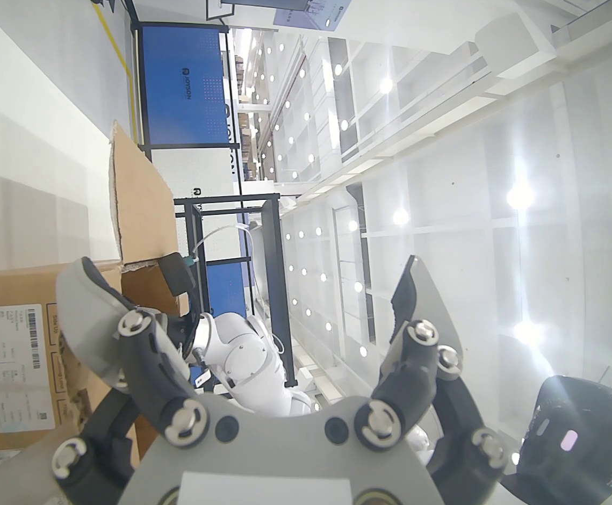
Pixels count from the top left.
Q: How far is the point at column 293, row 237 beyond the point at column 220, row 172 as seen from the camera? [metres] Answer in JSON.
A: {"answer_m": 3.81}
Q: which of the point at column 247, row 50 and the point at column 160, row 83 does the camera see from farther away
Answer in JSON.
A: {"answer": "point at column 247, row 50"}
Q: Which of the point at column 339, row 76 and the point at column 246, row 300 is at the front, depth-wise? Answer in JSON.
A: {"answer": "point at column 246, row 300"}
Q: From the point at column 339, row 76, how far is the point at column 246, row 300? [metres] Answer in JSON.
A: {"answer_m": 4.07}
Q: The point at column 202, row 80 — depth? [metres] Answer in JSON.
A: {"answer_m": 2.97}
